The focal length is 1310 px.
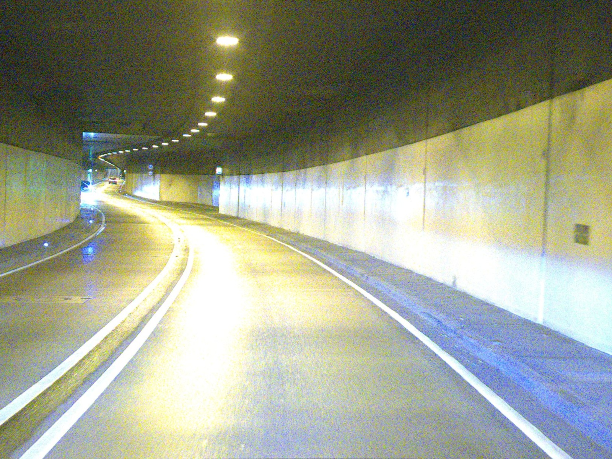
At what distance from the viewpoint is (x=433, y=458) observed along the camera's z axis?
8021 mm

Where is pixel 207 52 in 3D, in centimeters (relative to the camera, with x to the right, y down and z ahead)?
(-221, -393, 2938)

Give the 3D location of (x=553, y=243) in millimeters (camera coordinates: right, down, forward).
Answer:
(2910, 158, 15395)

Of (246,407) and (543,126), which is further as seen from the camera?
(543,126)

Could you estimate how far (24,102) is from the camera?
116 ft

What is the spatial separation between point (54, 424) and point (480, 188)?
12.5 meters

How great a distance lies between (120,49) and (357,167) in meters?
11.6

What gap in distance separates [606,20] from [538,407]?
504cm

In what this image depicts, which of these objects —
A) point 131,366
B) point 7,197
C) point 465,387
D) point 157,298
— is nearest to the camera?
point 465,387

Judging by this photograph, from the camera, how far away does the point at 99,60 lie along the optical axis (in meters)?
32.2

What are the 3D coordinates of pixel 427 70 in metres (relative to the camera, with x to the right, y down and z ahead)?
(2.54, -3.31, 27.37)

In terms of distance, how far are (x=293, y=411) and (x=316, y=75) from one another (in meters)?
26.5

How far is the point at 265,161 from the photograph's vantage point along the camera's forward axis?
73.8m

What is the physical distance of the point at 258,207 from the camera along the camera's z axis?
7604cm

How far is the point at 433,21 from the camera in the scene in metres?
24.3

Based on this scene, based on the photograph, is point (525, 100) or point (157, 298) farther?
point (157, 298)

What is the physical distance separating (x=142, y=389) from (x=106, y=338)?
402 cm

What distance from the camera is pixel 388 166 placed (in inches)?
1305

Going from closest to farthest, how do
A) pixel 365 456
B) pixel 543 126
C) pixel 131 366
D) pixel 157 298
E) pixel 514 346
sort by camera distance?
1. pixel 365 456
2. pixel 131 366
3. pixel 514 346
4. pixel 543 126
5. pixel 157 298

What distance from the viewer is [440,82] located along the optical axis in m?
25.4

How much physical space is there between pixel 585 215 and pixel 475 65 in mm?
7612

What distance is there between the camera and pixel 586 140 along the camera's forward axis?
13907 millimetres

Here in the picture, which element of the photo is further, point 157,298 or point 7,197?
point 7,197
